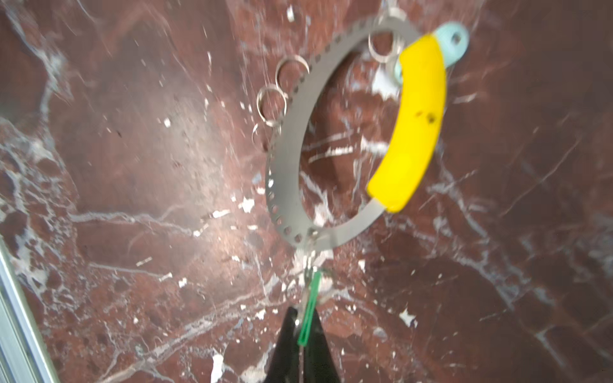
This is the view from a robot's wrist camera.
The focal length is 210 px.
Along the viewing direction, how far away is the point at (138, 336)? About 18.3 centimeters
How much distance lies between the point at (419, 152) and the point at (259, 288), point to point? About 14.2 centimeters
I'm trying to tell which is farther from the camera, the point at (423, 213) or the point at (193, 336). The point at (193, 336)
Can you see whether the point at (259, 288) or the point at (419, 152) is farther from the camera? The point at (259, 288)
